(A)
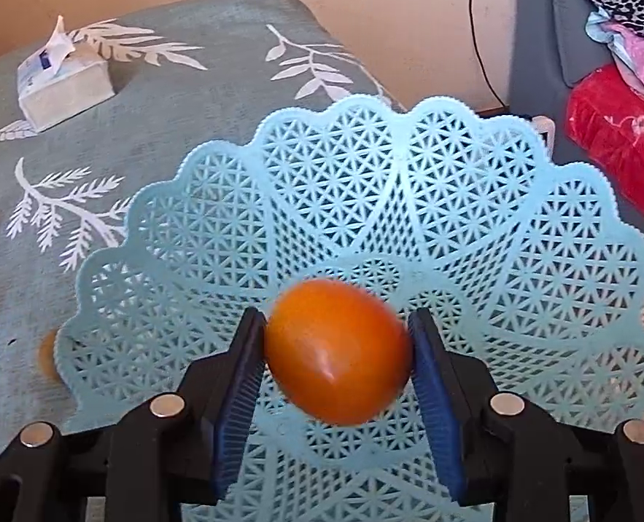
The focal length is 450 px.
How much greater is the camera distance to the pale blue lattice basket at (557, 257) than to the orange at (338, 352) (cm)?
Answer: 6.1
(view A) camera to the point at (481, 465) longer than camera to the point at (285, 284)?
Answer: No
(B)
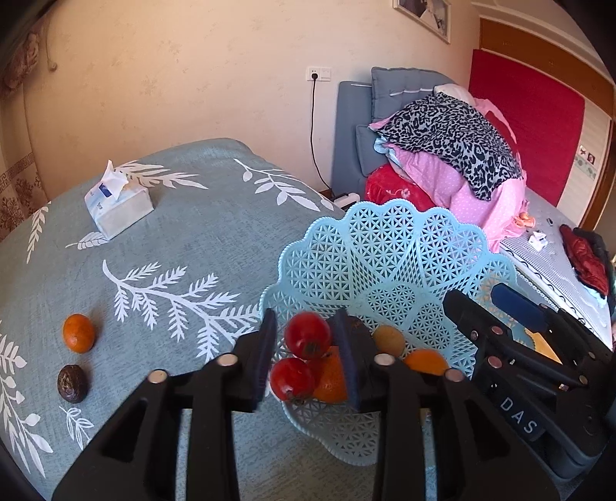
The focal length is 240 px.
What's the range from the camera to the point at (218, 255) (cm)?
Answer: 25.5
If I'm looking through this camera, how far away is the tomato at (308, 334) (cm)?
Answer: 10.6
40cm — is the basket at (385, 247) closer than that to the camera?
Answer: Yes
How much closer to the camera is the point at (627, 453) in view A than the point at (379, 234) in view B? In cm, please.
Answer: 16.0
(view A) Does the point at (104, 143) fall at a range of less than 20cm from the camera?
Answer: No
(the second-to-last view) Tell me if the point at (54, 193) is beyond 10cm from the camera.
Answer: Yes
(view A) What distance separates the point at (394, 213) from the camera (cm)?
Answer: 22.0
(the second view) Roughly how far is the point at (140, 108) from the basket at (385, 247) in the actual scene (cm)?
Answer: 112.0
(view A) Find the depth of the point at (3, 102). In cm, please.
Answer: 42.3
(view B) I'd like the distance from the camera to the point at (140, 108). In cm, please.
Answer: 69.4
